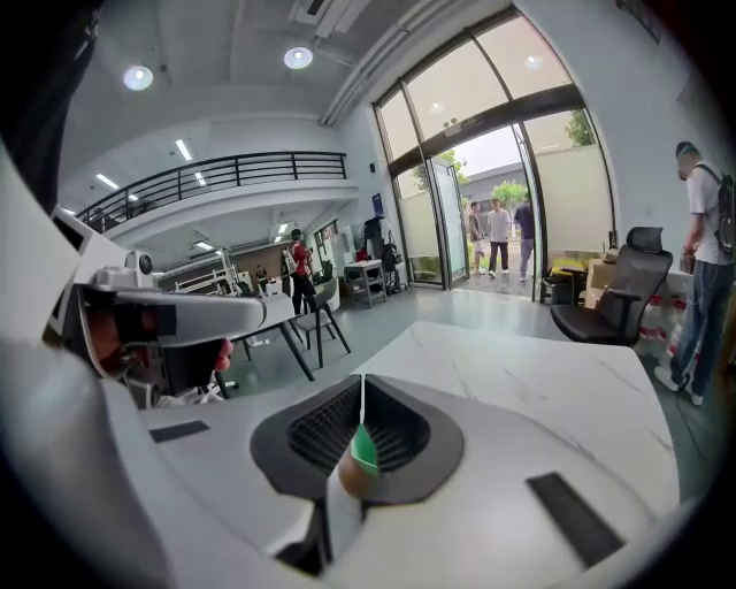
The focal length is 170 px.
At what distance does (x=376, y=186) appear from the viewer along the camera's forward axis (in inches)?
134.94

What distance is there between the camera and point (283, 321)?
1.035m

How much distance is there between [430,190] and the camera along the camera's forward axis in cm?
270.1

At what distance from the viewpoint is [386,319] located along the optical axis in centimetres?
248.4

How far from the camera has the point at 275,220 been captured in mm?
4378

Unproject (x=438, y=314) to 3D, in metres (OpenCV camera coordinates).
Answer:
(1.007, 0.348, 2.272)

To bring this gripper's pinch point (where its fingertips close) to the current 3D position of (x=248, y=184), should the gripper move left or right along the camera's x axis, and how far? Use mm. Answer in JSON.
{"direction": "left", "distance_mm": 2338}

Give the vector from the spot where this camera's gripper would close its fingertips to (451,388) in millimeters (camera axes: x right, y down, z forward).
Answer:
(187, 154, 207)

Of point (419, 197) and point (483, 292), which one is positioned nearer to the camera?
point (483, 292)

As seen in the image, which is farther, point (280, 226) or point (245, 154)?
point (280, 226)

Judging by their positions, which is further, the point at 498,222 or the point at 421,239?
the point at 421,239

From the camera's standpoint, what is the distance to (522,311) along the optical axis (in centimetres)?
175.0

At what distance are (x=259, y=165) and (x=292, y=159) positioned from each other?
757mm

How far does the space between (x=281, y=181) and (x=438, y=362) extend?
4.045 m

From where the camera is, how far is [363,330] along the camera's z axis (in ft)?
7.483

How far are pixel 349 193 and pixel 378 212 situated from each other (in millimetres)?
1021

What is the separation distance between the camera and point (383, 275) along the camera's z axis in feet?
10.346

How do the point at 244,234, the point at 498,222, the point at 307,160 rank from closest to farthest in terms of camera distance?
the point at 498,222 → the point at 307,160 → the point at 244,234

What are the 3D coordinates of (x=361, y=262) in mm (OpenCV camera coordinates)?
(-74, -506, 3278)

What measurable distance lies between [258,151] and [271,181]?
2.612 feet

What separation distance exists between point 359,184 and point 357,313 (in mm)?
3091

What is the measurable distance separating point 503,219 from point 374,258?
250.1cm

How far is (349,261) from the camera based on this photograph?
4541mm

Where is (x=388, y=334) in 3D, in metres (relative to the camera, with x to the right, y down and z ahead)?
(0.273, 0.543, 2.054)

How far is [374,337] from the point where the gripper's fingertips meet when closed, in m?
2.020

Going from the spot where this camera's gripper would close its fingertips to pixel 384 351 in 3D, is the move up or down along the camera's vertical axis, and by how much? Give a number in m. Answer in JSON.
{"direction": "down", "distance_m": 0.133}

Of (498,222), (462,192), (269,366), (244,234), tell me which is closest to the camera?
(269,366)
